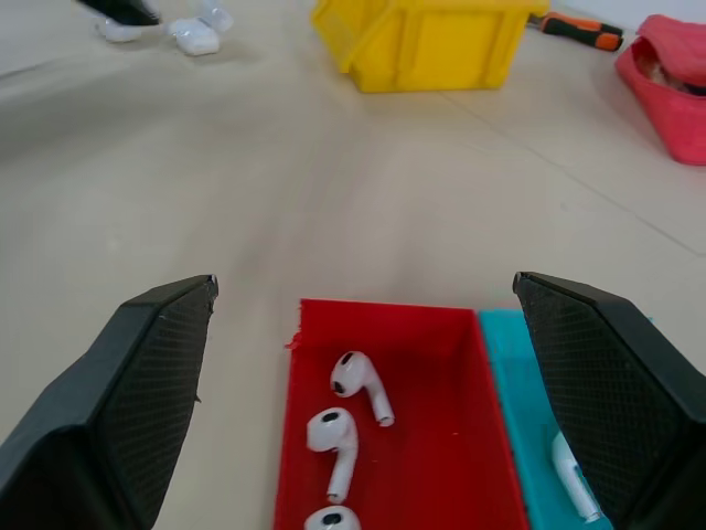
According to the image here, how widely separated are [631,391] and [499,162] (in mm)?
298

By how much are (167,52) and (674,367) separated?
0.470 m

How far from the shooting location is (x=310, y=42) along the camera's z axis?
469 mm

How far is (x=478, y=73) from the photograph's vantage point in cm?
41.4

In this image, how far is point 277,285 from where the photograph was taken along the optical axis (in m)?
0.225

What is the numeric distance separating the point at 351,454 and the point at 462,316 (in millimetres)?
73

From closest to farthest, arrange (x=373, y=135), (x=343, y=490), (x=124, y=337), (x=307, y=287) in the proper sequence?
(x=124, y=337) < (x=343, y=490) < (x=307, y=287) < (x=373, y=135)

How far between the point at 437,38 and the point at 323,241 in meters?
0.236

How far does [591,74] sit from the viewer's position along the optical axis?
1.614 feet

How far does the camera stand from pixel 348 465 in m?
0.158

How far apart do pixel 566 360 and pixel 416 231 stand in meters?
0.190

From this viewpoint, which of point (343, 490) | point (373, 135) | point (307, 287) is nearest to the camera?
point (343, 490)

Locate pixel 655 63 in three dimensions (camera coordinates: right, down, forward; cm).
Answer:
(31.3, -20.4, 44.0)

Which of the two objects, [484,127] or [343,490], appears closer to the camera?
[343,490]

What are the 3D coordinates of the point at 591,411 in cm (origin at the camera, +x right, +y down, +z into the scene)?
(4.1, 2.5, 7.2)

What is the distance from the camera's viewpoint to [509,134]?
1.217 ft

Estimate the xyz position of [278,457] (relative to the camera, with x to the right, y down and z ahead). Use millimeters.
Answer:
(-27, 74, 165)

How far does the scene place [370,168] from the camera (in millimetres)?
310

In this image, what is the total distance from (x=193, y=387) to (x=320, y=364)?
11.0 cm

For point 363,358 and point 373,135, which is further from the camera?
point 373,135

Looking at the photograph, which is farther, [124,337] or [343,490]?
[343,490]

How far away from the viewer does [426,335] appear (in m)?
0.194

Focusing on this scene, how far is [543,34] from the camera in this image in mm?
573
